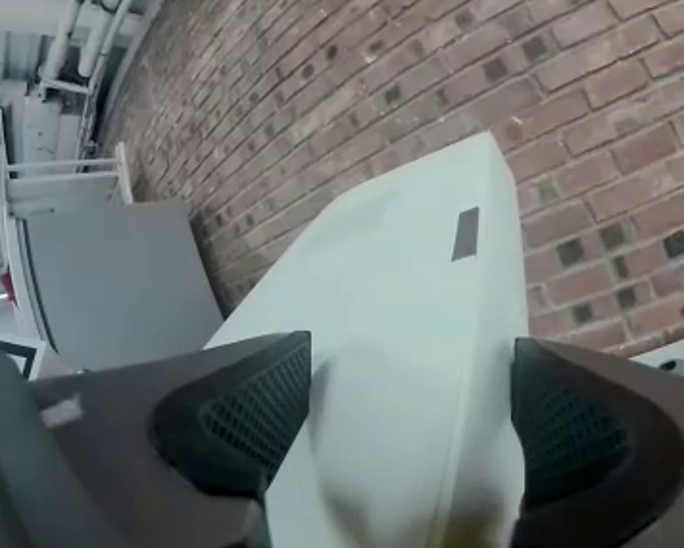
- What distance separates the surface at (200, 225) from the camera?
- 106.3 cm, roughly.
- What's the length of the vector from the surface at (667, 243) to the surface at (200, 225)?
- ~130.9 cm
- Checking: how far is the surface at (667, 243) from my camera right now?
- Roughly 29.4 cm.
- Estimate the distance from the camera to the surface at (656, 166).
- Depth: 26.8 cm.
